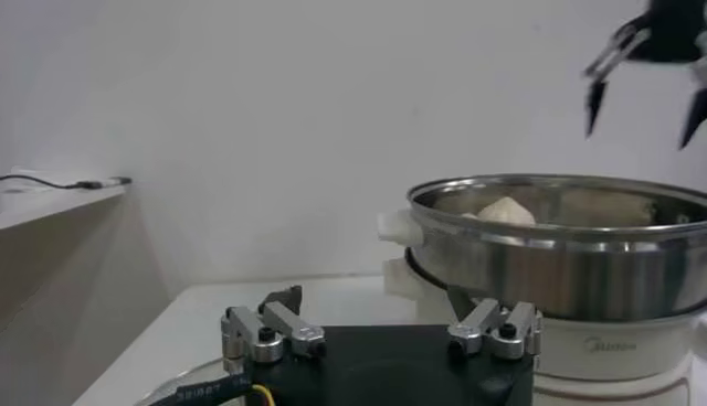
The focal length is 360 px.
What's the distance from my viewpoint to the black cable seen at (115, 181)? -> Seen from the camera, the black cable seen at (115, 181) lies at a depth of 669 millimeters.
